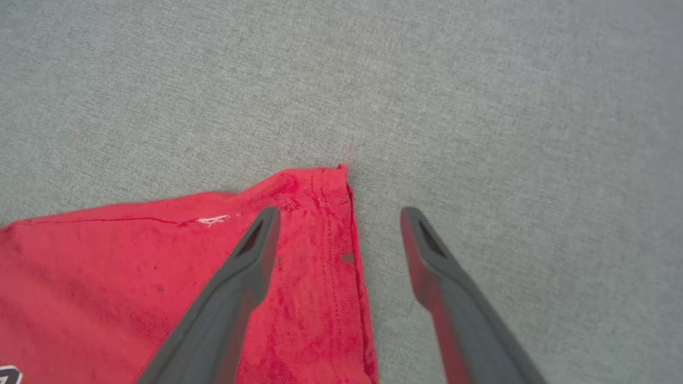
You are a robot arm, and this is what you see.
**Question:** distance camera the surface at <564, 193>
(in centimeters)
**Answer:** 17.2

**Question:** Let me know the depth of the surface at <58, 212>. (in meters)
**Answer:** 0.185

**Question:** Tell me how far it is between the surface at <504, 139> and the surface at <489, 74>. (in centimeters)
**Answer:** 4.1

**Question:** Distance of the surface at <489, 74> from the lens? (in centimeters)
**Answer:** 18.5

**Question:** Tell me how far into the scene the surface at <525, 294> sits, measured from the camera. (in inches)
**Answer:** 6.5

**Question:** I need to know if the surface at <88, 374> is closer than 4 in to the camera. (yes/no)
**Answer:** No.

